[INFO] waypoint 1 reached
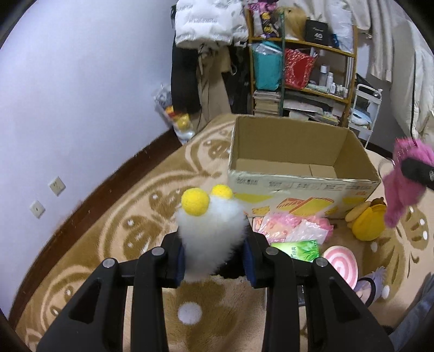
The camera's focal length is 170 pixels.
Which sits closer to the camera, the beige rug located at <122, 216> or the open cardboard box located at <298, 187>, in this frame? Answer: the open cardboard box
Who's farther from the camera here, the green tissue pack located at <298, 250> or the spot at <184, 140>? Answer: the spot at <184, 140>
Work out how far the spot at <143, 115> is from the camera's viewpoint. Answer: 103.8cm
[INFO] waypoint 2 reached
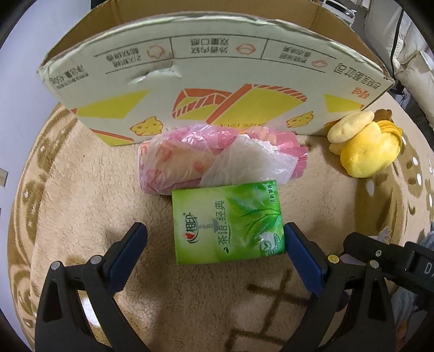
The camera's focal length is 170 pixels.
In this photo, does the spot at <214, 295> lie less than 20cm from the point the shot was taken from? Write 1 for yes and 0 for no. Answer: 1
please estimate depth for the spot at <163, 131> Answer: 12.6cm
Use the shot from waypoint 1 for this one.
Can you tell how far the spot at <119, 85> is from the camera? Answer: 80.1cm
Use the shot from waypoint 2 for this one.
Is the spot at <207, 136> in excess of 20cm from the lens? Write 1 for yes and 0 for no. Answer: 0
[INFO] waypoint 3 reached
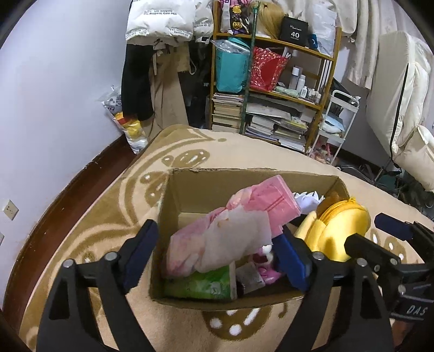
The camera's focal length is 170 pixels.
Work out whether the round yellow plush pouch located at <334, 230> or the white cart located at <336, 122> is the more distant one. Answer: the white cart
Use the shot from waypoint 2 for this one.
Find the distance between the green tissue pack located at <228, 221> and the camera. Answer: 10.3cm
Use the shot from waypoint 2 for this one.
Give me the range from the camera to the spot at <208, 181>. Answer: 11.6cm
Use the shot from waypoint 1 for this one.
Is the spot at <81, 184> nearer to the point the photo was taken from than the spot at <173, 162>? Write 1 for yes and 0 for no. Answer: 0
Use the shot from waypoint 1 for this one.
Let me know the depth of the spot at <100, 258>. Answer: 23.4cm
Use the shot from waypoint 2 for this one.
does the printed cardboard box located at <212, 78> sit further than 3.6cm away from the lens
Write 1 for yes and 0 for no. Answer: 1
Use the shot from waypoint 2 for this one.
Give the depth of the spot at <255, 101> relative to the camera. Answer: 10.0cm
